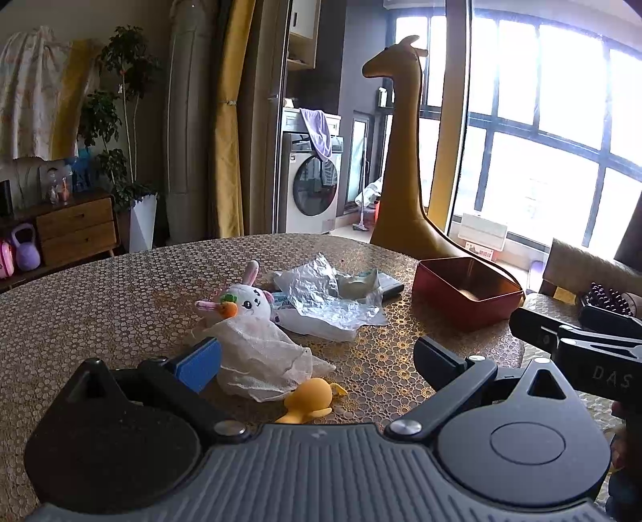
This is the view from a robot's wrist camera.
(1) How far does the camera sit from the surface at [531, 151]? Answer in meters. Answer in JSON.
Solution: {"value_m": 1.9}
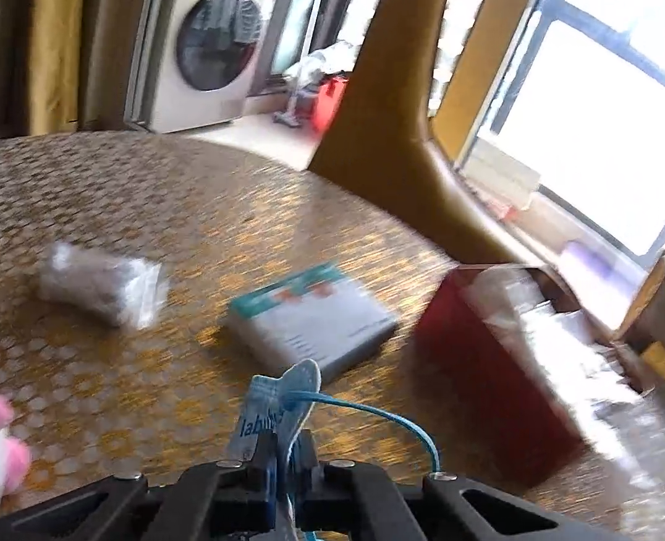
(2) How far does the camera sit from the surface at [537, 133]? Answer in meters. Answer in JSON.
Solution: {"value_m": 2.3}
